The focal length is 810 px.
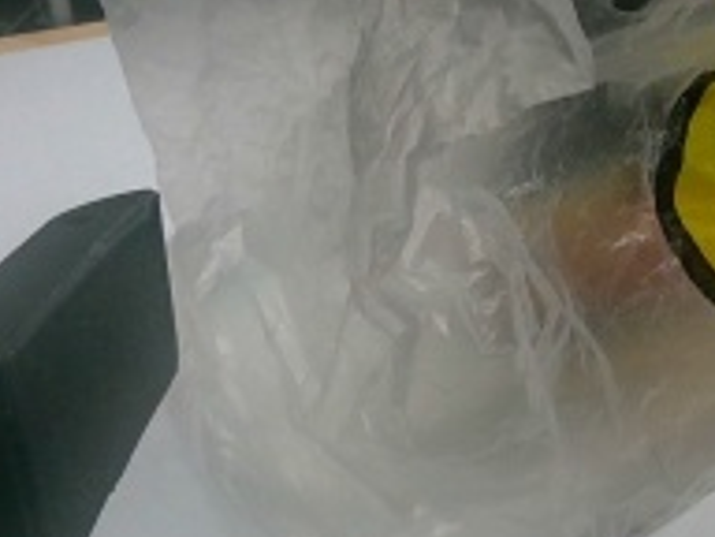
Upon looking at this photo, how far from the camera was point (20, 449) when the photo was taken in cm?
7.4

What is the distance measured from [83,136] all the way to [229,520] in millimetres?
232

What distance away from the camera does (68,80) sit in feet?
1.437

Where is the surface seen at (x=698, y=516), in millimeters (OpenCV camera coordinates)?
(97, 70, 222)

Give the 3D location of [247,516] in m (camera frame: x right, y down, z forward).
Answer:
(-0.029, 0.067, 0.222)

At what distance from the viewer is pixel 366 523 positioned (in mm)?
202

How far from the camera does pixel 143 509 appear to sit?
0.736ft

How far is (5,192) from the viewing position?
1.154 feet

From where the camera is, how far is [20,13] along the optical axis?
1.845 m

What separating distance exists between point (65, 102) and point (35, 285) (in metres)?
0.364

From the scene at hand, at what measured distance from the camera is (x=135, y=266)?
0.315ft

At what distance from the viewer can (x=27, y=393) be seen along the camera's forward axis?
74 millimetres

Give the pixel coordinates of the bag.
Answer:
(452, 281)

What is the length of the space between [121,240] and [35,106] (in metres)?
0.356
